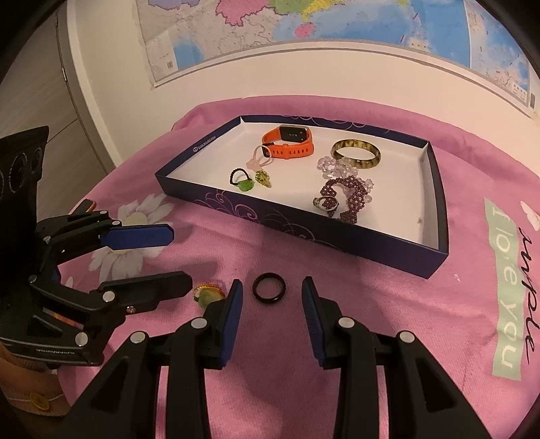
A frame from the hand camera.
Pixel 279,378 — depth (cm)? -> around 9.8 centimetres
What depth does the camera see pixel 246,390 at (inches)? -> around 3.7 inches
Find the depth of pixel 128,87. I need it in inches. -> around 19.9 inches
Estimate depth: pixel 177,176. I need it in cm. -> around 24.4 centimetres
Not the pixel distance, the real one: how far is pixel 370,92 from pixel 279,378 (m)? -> around 0.388 metres
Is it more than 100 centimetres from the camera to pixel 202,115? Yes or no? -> no
